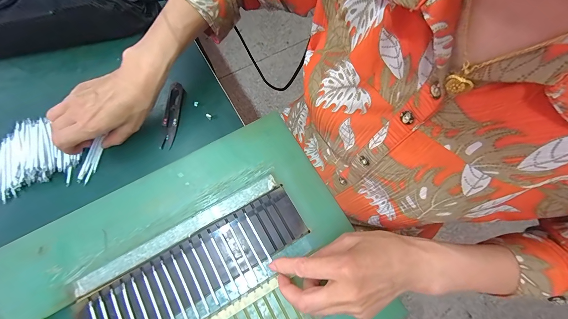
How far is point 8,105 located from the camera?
0.367 meters

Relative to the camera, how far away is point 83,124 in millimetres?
288

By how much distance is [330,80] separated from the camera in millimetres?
270

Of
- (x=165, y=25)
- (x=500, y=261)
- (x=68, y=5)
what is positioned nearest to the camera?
(x=500, y=261)

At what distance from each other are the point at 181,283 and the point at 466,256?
11.77 inches

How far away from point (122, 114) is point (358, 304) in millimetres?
321

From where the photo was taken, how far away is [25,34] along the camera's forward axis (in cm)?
37.4

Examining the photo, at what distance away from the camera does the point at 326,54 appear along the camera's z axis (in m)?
0.264

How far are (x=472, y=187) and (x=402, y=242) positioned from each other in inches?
3.08

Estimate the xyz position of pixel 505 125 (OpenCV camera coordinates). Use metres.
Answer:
(0.156, -0.024, 0.181)

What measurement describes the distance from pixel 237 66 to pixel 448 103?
124.5 centimetres

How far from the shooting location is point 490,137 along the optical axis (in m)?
0.192

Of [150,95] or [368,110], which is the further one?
[150,95]

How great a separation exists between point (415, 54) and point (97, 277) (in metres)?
0.390

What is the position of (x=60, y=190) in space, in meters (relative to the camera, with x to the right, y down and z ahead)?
(-0.288, 0.040, 0.332)

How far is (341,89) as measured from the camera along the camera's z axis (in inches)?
10.47

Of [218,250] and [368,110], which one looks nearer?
[368,110]

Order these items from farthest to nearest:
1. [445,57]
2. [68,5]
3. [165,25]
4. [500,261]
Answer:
1. [68,5]
2. [165,25]
3. [500,261]
4. [445,57]

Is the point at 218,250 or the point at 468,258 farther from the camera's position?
the point at 218,250

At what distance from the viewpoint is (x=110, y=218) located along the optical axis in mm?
316

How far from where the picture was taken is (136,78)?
30.4cm

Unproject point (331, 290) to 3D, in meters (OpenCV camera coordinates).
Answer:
(0.043, 0.117, 0.230)

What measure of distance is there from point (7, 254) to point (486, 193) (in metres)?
0.500
